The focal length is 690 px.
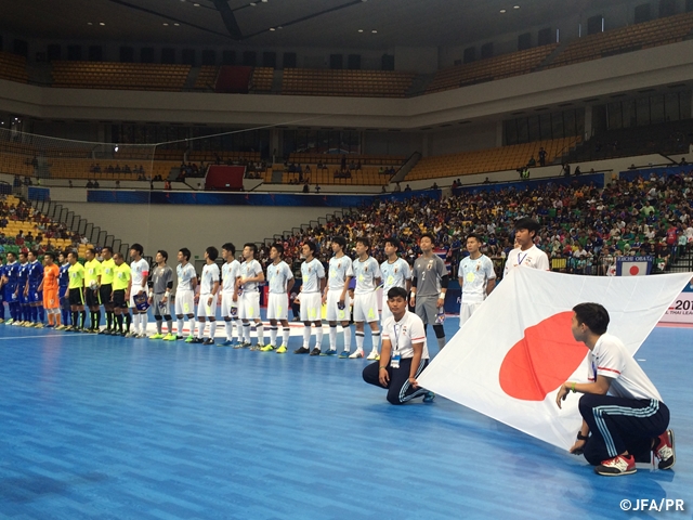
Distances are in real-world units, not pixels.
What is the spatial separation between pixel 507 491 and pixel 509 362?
2153 mm

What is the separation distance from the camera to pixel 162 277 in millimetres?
14422

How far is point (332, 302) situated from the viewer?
12516mm

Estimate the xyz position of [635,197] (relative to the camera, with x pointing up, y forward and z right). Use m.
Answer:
(2.36, 26.19, 10.94)

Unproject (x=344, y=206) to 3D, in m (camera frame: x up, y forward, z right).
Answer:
(2.97, 38.31, -0.09)

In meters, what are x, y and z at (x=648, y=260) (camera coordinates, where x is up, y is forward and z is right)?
(-0.02, 20.14, 8.79)

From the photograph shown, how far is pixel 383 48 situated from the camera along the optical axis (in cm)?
4297

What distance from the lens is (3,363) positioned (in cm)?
1077

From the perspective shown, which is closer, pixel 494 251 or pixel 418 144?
pixel 494 251

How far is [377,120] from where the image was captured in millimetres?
39719

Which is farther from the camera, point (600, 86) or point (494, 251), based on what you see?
point (600, 86)

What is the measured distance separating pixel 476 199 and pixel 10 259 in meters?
20.6

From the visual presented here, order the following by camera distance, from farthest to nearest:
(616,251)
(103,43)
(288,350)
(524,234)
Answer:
1. (103,43)
2. (616,251)
3. (288,350)
4. (524,234)

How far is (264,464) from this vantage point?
531 centimetres

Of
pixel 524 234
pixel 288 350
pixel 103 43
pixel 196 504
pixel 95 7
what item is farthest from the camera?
pixel 103 43

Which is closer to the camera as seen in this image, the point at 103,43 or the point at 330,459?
the point at 330,459

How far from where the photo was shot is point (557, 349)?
21.5 ft

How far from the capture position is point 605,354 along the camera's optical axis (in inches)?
206

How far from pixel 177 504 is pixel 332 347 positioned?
27.4 feet

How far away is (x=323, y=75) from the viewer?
4116 cm

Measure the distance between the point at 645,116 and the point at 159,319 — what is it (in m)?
27.2

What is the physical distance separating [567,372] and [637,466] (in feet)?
3.77

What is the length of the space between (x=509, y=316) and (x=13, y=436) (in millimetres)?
4783
